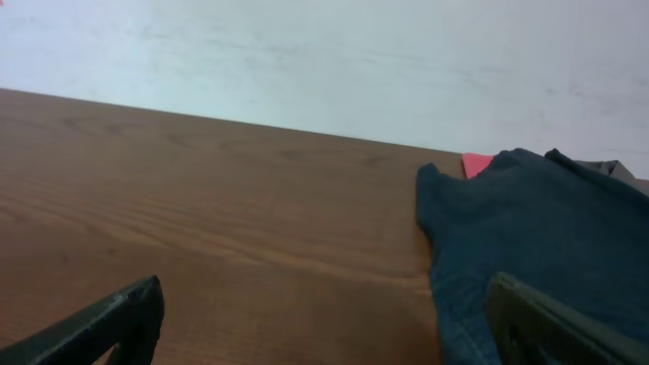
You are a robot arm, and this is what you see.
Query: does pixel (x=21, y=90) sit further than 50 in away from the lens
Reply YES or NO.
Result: NO
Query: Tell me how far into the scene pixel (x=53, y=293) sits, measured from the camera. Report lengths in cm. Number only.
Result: 27.7
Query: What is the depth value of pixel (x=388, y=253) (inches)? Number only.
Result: 14.1
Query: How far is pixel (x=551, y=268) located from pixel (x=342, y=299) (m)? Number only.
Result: 0.183
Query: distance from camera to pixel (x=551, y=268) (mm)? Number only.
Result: 281
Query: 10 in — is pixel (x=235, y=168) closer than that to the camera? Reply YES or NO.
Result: NO
